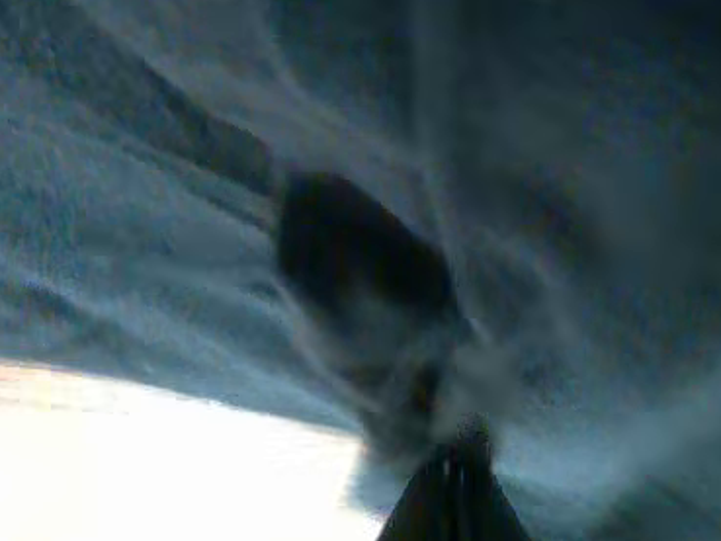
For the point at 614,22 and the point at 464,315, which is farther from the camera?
point at 464,315
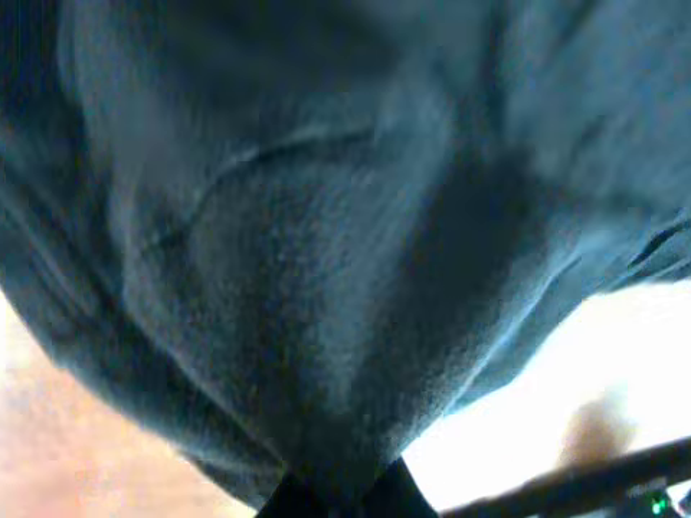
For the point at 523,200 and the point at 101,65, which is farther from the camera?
point at 523,200
